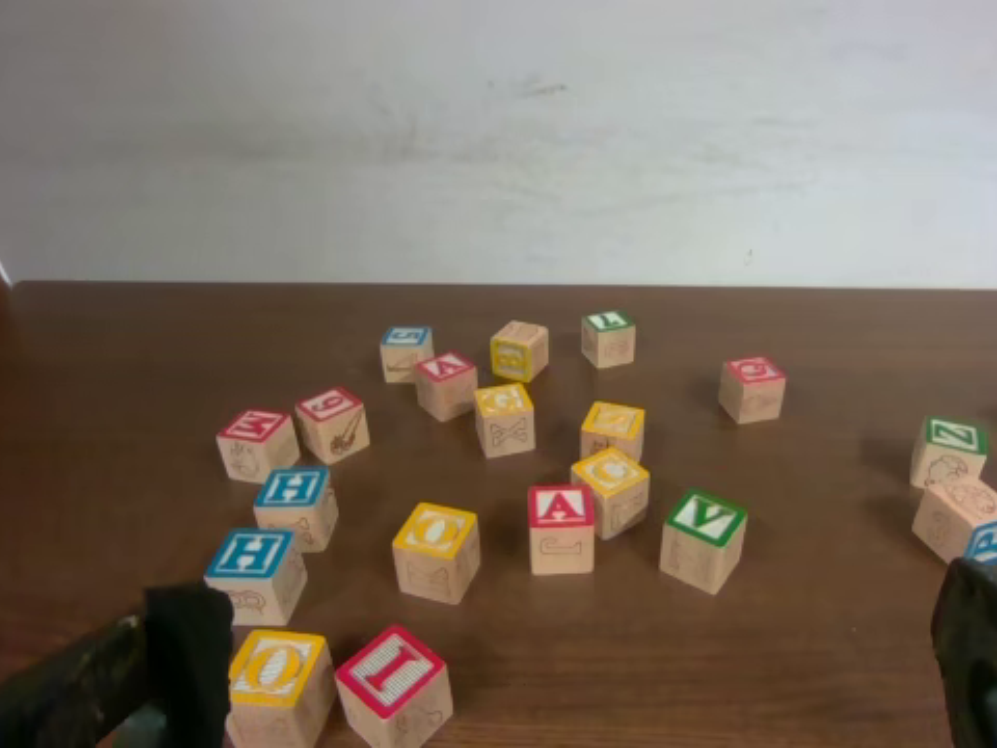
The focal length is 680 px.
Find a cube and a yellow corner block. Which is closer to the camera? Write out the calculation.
Cube: pixel (439, 547), depth ≈ 29.7 cm
Yellow corner block: pixel (277, 657), depth ≈ 24.9 cm
Comparison: 24.9 < 29.7
Closer to the camera: yellow corner block
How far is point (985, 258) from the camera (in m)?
0.60
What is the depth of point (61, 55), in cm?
53.7
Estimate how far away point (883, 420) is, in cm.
43.5
